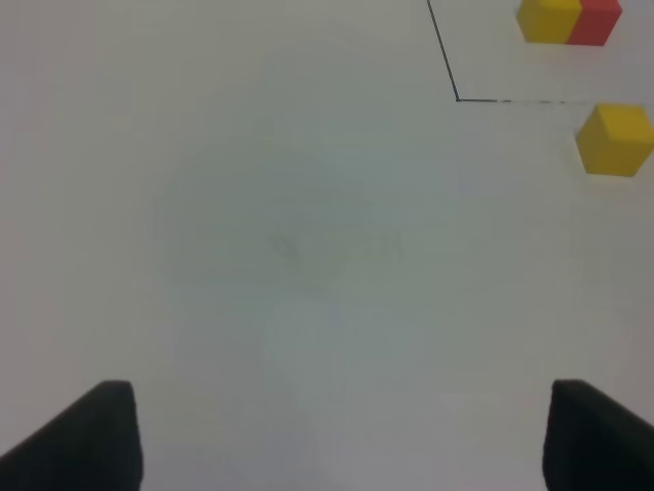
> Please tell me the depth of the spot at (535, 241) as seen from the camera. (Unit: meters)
Close to 0.410 meters.
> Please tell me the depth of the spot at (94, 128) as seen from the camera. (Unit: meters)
Close to 0.442 meters.
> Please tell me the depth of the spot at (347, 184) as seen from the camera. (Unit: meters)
Close to 0.427 meters.
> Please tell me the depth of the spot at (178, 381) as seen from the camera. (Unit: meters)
Close to 0.339 meters.
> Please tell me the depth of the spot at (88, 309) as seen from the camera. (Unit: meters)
Close to 0.361 meters.
